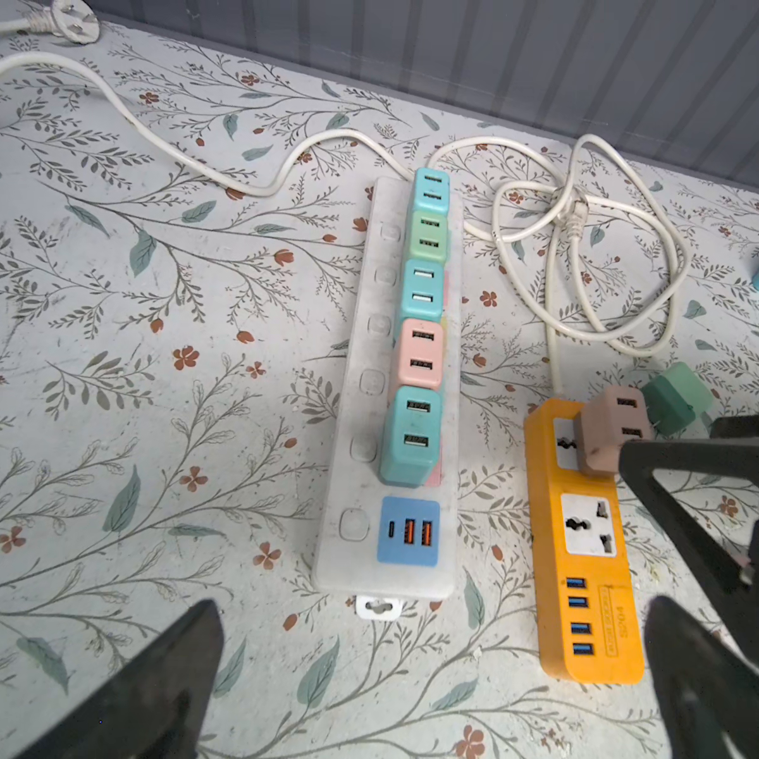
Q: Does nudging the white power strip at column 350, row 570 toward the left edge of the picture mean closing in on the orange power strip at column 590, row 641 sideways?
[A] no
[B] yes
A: A
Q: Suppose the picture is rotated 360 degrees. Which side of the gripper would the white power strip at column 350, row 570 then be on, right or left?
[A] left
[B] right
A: A
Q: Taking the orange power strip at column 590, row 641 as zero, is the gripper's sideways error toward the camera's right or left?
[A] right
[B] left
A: B
